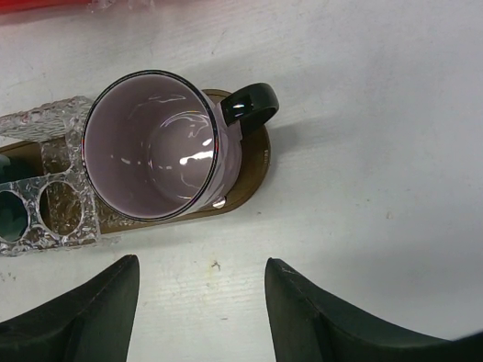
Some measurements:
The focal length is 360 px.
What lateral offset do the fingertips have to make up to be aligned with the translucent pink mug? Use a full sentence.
In the left-right direction, the translucent pink mug is displaced from the claw by 0.032 meters to the left.
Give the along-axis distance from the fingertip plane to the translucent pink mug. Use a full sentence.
The forward offset of the translucent pink mug from the gripper's fingertips along the gripper's pointing direction is 0.146 meters.
